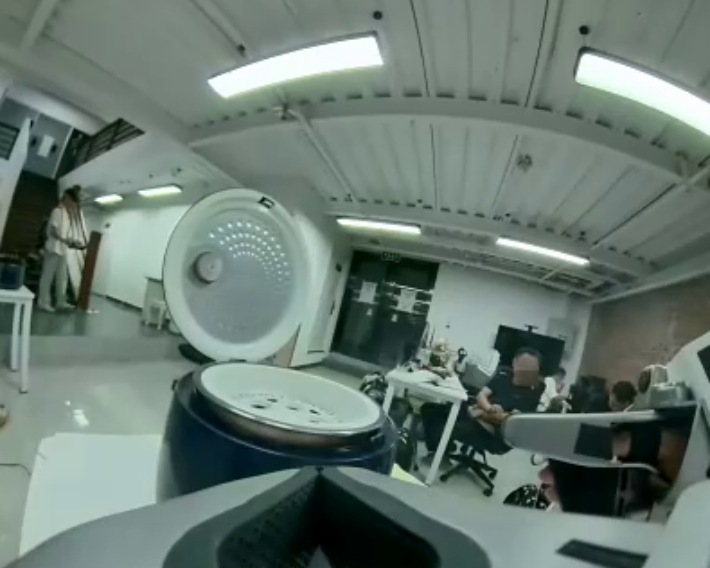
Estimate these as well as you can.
* **larger camera distance the spot at pixel x=470, y=477 or the spot at pixel x=105, y=191:** The spot at pixel x=105, y=191
* **distance camera to the spot at pixel x=220, y=227:** 0.36 meters
* **nearest pick (the spot at pixel x=473, y=479, the spot at pixel x=414, y=358):** The spot at pixel x=473, y=479
* **the spot at pixel x=103, y=430 camera depth:** 1.15 meters
